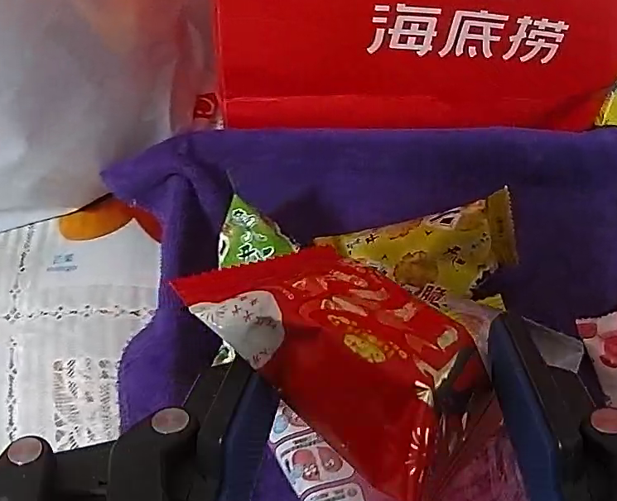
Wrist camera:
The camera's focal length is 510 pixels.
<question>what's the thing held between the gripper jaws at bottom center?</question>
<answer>a red snack packet</answer>
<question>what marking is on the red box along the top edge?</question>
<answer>large white Chinese characters, 海底捞</answer>
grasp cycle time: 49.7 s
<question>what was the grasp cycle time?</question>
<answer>The grasp cycle time was 49.7 s.</answer>
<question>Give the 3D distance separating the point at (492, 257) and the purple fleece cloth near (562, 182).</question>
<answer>around 4.2 inches</answer>
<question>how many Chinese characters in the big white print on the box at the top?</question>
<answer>three</answer>
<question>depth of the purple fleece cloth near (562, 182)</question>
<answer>around 10.3 inches</answer>
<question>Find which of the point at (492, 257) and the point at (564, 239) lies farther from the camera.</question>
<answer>the point at (564, 239)</answer>
